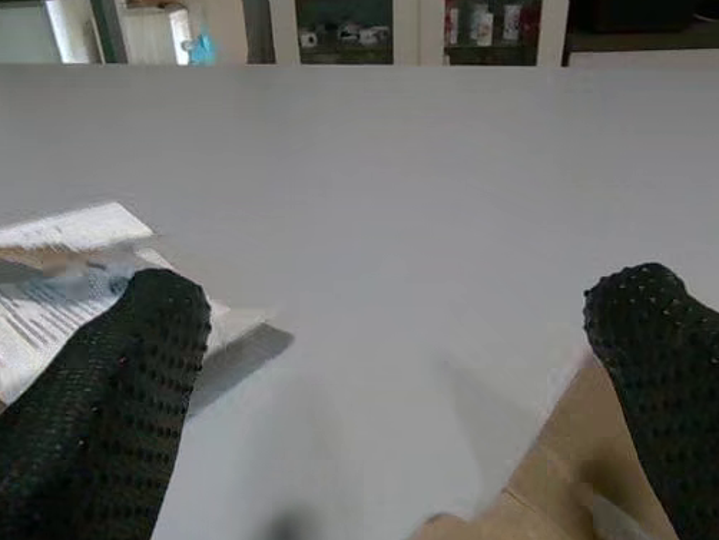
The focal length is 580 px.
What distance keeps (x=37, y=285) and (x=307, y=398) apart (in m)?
0.098

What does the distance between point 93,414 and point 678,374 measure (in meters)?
0.074

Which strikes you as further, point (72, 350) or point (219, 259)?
point (219, 259)

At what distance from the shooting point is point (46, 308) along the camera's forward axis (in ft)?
0.615

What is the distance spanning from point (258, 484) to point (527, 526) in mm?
76

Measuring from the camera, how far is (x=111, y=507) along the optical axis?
0.068 m

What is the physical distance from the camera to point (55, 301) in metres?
0.191

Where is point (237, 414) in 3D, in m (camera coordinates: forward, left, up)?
(0.198, 0.042, -0.049)

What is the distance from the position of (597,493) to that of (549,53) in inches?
49.52

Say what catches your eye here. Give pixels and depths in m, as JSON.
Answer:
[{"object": "brown cardboard scrap", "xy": [550, 526], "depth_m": 0.152}]

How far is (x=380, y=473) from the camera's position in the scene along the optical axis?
0.174 meters

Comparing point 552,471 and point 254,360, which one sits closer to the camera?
point 552,471

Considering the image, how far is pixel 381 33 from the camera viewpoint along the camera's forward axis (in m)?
1.255

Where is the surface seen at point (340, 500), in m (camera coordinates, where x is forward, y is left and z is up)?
(0.166, 0.006, -0.065)

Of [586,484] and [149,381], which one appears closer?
[149,381]

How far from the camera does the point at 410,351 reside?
222 millimetres

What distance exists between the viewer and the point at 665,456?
8.2cm

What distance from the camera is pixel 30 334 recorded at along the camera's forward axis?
0.575 ft
